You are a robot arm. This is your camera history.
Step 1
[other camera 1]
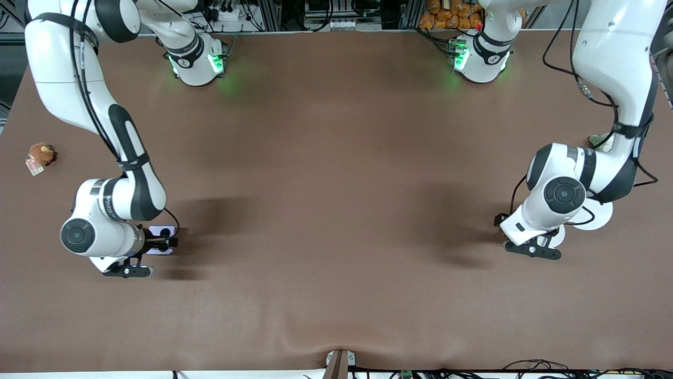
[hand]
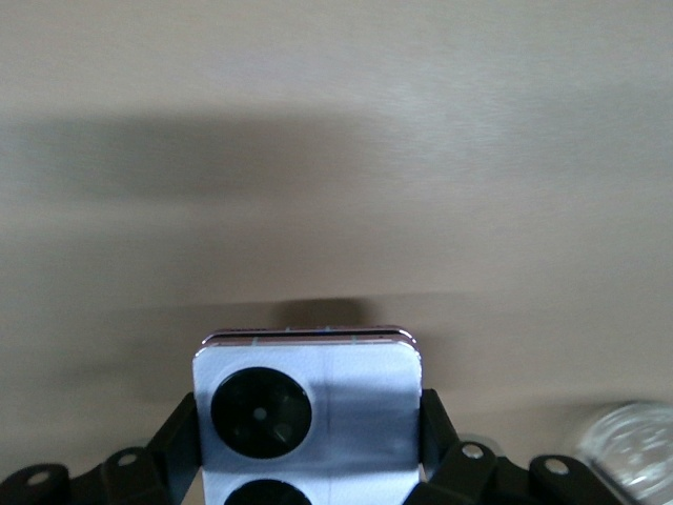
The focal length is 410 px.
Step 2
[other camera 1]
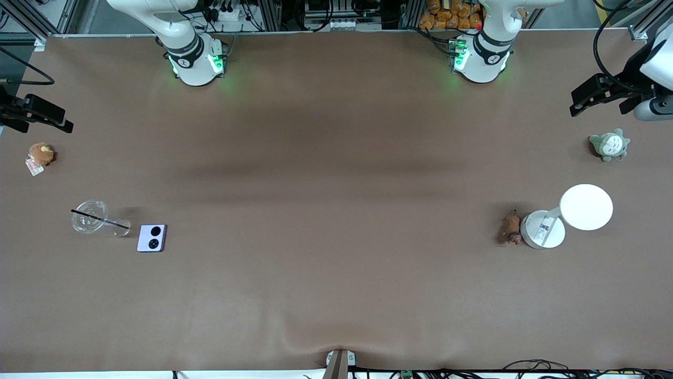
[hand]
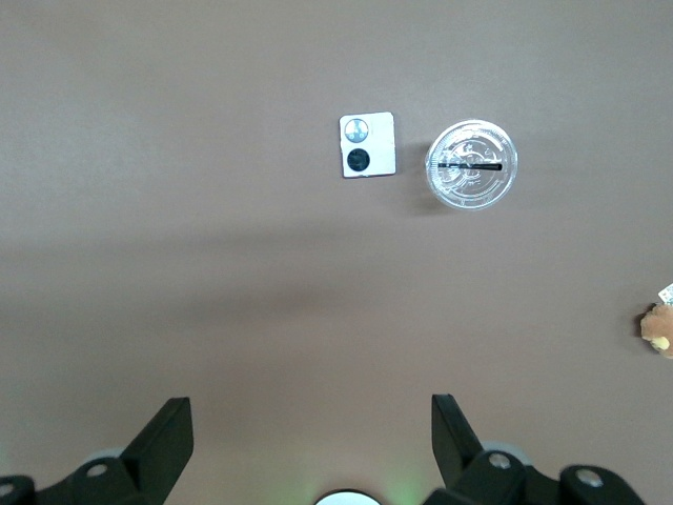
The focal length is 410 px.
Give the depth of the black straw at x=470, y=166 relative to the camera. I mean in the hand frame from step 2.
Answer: 0.442 metres
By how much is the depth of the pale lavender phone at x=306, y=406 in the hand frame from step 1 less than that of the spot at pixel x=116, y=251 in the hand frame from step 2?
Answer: 0.509 metres
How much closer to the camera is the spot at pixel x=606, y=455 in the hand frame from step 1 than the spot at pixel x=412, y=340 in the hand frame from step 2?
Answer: 0.450 metres
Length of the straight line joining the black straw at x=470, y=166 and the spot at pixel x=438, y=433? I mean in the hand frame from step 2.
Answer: 0.354 metres
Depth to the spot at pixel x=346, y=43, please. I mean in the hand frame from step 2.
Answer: 0.551 metres
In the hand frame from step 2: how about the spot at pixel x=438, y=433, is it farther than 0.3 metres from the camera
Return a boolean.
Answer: False
